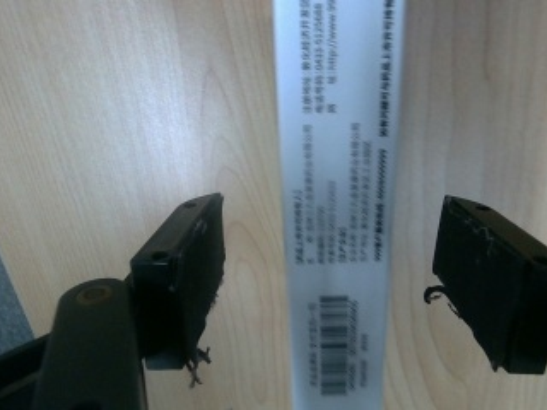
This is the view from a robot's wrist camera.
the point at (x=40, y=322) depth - 219 millimeters
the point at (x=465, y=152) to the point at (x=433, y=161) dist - 17 millimeters
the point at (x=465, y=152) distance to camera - 183 millimeters
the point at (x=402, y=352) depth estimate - 229 millimeters
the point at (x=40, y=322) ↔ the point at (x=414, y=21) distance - 253 millimeters
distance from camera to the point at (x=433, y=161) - 184 millimeters
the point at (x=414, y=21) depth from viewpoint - 162 millimeters
